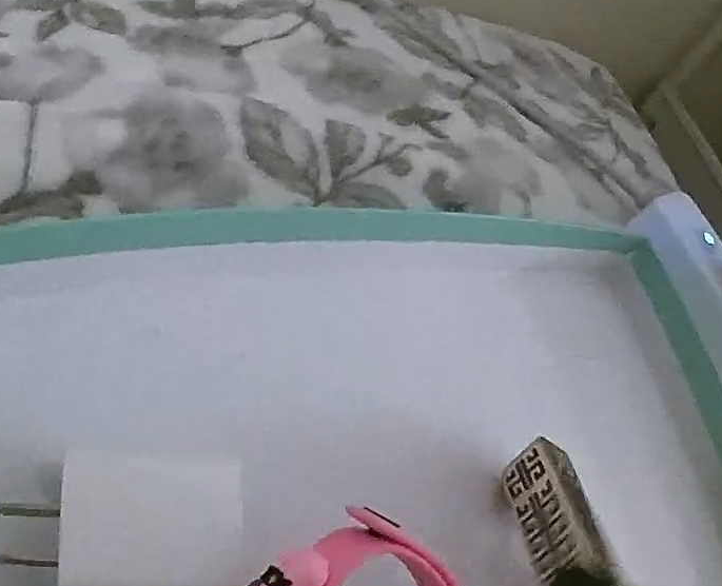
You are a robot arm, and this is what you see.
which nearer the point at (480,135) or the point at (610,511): the point at (610,511)
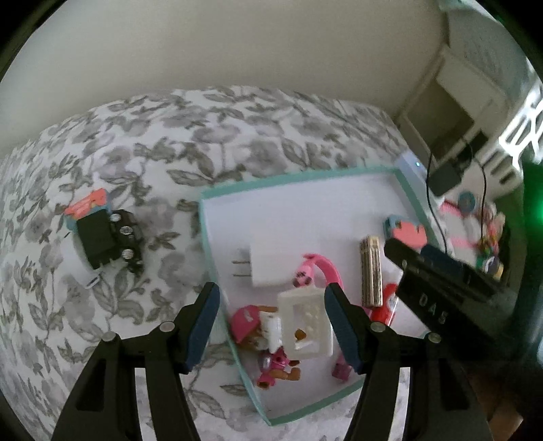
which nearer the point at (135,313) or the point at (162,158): the point at (135,313)
